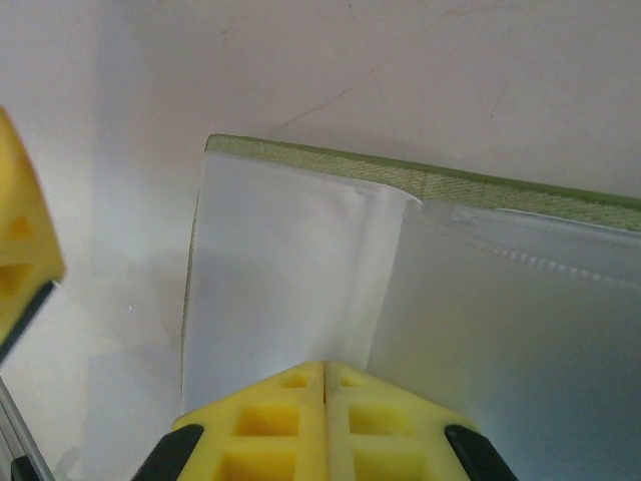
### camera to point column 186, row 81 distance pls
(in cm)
14.7 cm

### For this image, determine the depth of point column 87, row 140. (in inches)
8.6 in

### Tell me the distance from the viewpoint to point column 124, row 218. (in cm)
18.8 cm

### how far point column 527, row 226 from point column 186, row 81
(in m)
0.129 m

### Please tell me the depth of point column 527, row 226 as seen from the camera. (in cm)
6.9 cm

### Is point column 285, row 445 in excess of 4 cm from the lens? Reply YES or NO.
YES

